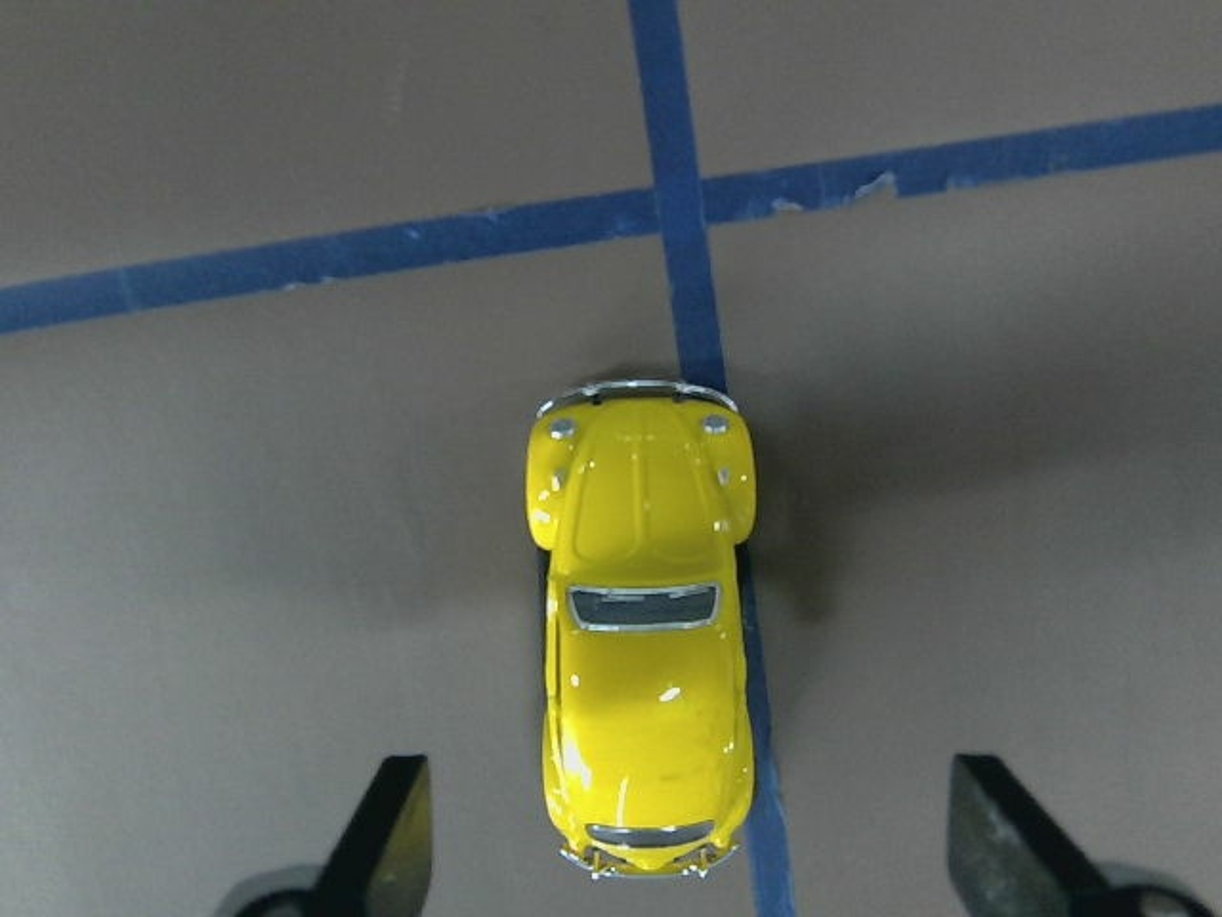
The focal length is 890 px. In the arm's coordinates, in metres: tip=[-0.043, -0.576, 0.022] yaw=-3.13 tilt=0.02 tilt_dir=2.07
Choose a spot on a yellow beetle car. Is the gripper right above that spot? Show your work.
Yellow beetle car: pixel (638, 467)
Spot straight below the gripper: (684, 777)
Offset right in the image ≈ -0.007 m
Offset up in the image ≈ 0.056 m
Image right, in the arm's axes = (cos(yaw), sin(yaw)) = (cos(-3.13), sin(-3.13)) = (-1.000, -0.012)
Image up, in the arm's axes = (-sin(yaw), cos(yaw)) = (0.012, -1.000)
Move = offset right * image right + offset up * image up = -0.007 * (-1.000, -0.012) + 0.056 * (0.012, -1.000) = (0.008, -0.056) m
Target = tip + move = (-0.043, -0.576) + (0.008, -0.056) = (-0.035, -0.632) m
Length of the move = sqrt(0.008^2 + (-0.056)^2) = 0.057 m
Lined up (within 0.02 m)? 0.057 >= 0.02, so no
